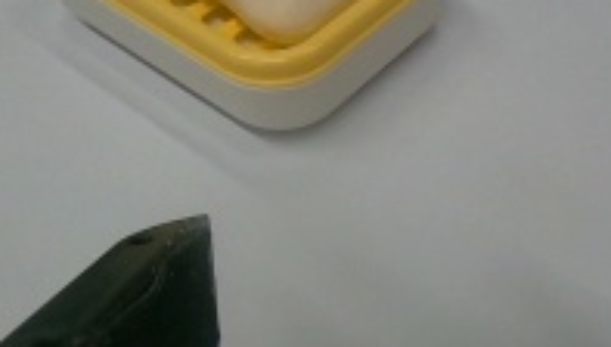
The distance of the dish @ (268, 88) from the spot at pixel (336, 23) is about 0.029 m.
The distance of the spot at pixel (584, 181) from the spot at pixel (85, 230) is about 0.157 m.
The distance of the spot at pixel (485, 292) from the spot at pixel (97, 323) is about 0.143 m.
The distance of the spot at pixel (317, 4) from the spot at pixel (451, 137) is about 0.061 m.
Along the camera's viewing axis, the dish @ (268, 88) is 0.208 m out.
Seen from the camera, the spot at pixel (85, 230) lies at a depth of 0.218 m.
Comparing the spot at pixel (485, 292) and the spot at pixel (317, 4), the more distant object is the spot at pixel (317, 4).
